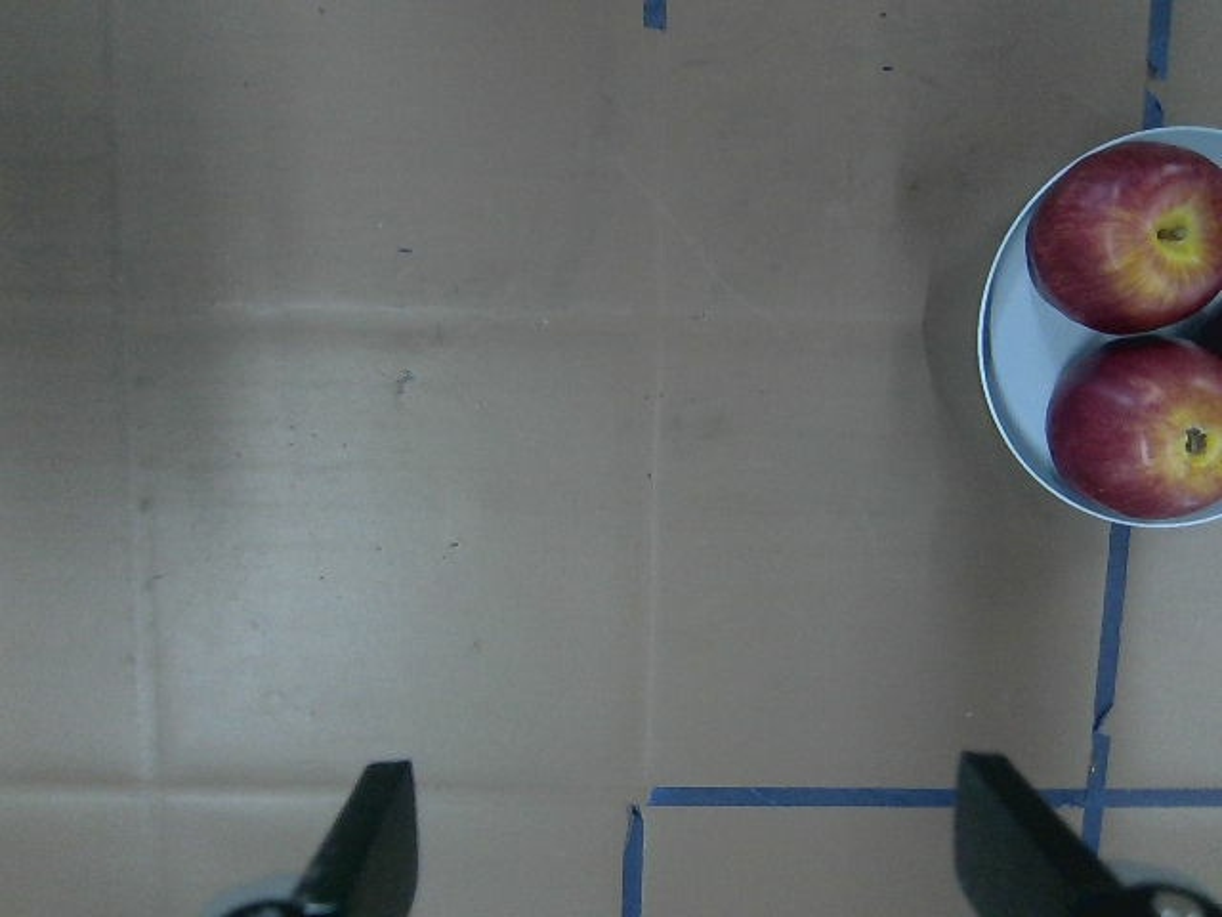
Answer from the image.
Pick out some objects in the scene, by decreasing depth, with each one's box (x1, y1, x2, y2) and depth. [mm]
white bowl: [978, 126, 1222, 527], 417 mm
red apple: [1046, 336, 1222, 520], 364 mm
red apple: [1025, 141, 1222, 334], 351 mm

